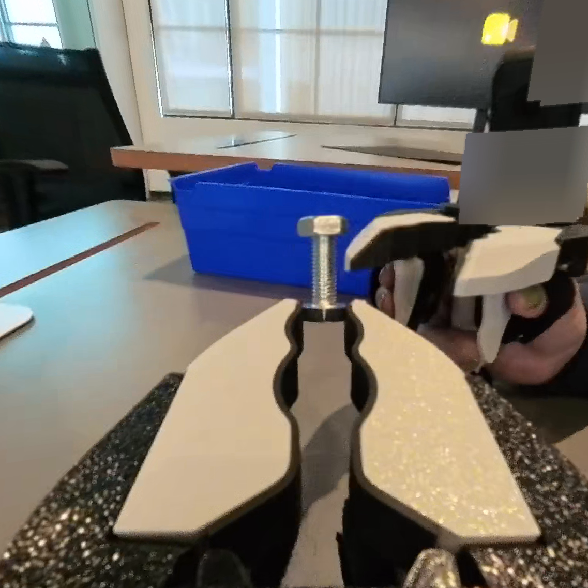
Depth reading at the nut located at (323, 314)?
1. 0.13 meters
2. 0.07 meters
-> 1
ok so the grey desk located at (53, 353) and the spot at pixel (226, 6), which one is further away from the camera in this shot
1. the spot at pixel (226, 6)
2. the grey desk located at (53, 353)
-> 1
Estimate the camera's range to the spot at pixel (379, 14).
1. 0.95 meters
2. 3.67 meters
3. 1.87 meters
-> 2
the depth at the silver bolt located at (322, 262)?
1. 0.13 meters
2. 0.07 meters
-> 1
Is the camera more than 0.3 meters away from the blue bin located at (284, 214)?
1. Yes
2. No
-> 1
how far away is the spot at pixel (35, 83) from the camera in this shot
1. 2.97 meters
2. 13.34 meters
3. 1.40 meters
4. 6.29 meters
-> 3
what's the real distance the silver bolt located at (322, 262) to the blue bin located at (284, 214)
1. 0.16 meters
2. 0.31 meters
-> 2
